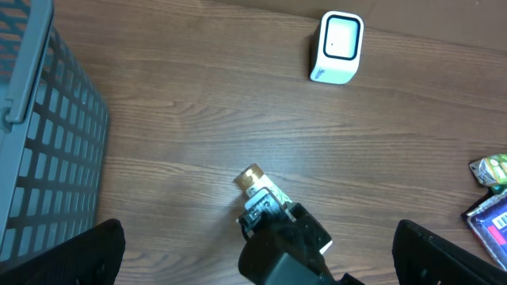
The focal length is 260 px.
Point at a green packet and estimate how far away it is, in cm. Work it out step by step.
Position in the image: (488, 169)
Edges: (487, 157), (491, 186)
Apparent size = √((491 − 487)² + (186 − 157)²) = 29 px
Actual size ≈ 6.0 cm
Distance from the camera = focal length × actual size / apparent size = 260 × 6.0 / 29 = 53.8 cm
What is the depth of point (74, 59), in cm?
33.3
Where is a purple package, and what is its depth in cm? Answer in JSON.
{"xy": [486, 218], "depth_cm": 50.4}
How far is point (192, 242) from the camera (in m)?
0.463
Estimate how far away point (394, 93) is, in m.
0.590
